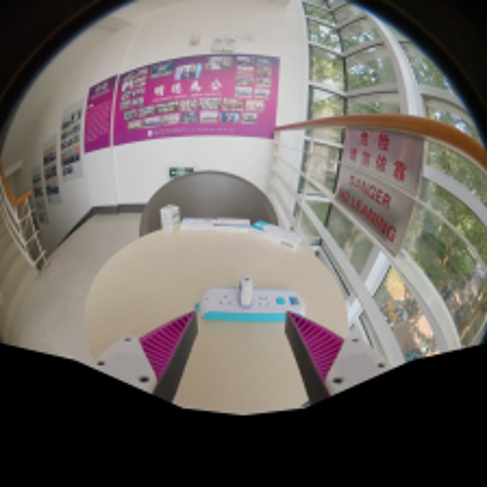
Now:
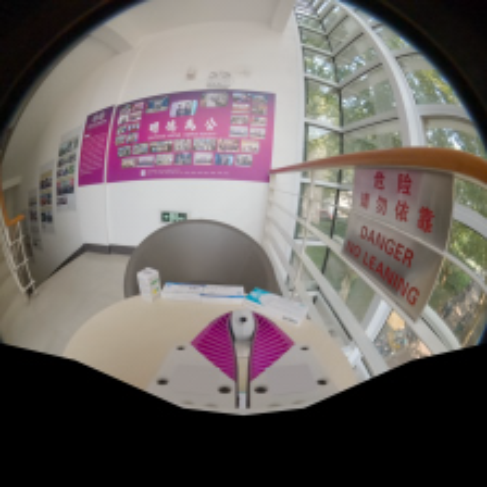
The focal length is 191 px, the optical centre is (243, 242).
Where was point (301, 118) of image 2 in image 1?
[305, 81]
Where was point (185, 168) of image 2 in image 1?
[192, 126]
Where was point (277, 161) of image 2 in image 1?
[281, 120]
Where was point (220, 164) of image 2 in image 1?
[226, 121]
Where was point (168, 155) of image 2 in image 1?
[174, 115]
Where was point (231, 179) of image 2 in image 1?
[237, 135]
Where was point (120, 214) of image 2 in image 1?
[128, 173]
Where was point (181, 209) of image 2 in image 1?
[188, 164]
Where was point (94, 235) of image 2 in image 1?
[103, 198]
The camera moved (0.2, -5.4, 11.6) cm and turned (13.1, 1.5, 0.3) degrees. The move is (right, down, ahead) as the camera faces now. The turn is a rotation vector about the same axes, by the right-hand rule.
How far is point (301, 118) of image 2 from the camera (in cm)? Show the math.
Match in image 1: (305, 81)
Lens distortion: too large to triangulate
Estimated depth ~ 186.4 cm
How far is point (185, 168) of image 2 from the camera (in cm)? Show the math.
Match in image 1: (192, 126)
Lens distortion: too large to triangulate
Estimated depth ~ 205.1 cm
